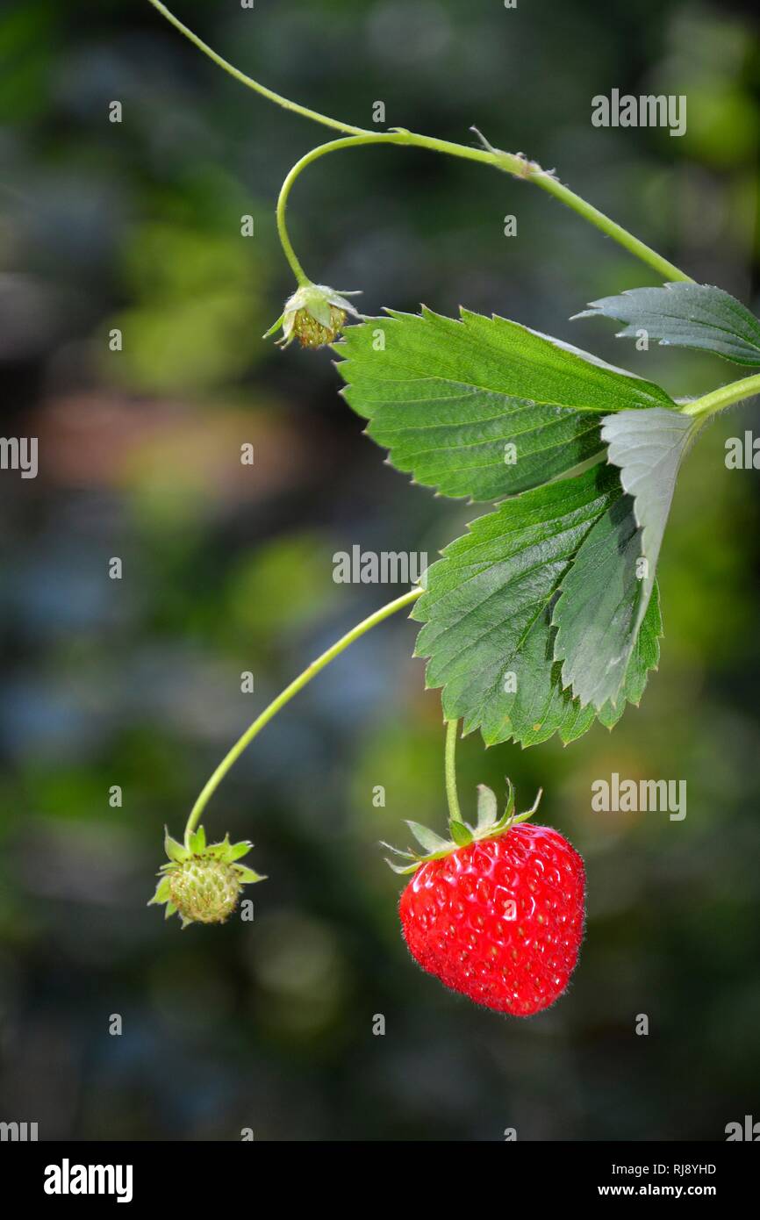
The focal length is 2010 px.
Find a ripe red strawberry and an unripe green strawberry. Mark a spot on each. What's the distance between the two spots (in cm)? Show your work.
Ripe red strawberry: pixel (497, 909), depth ≈ 33.7 cm
Unripe green strawberry: pixel (203, 879), depth ≈ 32.2 cm
Gap in the image plane ≈ 4.8 cm
Depth gap = 33.7 - 32.2 = 1.5 cm
Straight-line distance = sqrt(gap in the image plane^2 + depth gap^2) = sqrt(4.8^2 + 1.5^2) = 5.0 cm
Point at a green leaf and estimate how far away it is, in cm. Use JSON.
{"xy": [482, 399], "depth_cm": 30.8}
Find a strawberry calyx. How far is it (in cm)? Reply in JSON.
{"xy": [462, 829], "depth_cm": 34.1}
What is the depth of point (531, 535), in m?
0.303
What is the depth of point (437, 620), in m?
0.306
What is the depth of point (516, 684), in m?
0.309
